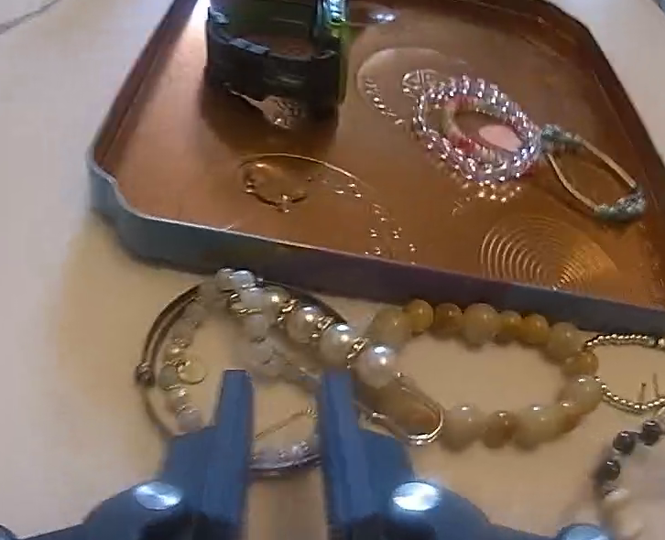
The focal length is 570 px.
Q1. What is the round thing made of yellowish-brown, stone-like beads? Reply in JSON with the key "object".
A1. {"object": "beaded bracelet"}

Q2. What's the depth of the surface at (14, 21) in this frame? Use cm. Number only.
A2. 24.4

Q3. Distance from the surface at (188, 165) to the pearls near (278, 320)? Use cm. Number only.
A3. 7.5

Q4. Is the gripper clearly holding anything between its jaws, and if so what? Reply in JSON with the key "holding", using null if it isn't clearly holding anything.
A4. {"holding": null}

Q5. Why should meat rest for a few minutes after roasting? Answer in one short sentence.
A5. Resting helps the meat keep its juices when it is cut.

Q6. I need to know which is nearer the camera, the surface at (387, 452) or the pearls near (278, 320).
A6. surface at (387, 452)

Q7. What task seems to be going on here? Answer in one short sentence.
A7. The robot seems to be sorting jewellery between the table and a tray.

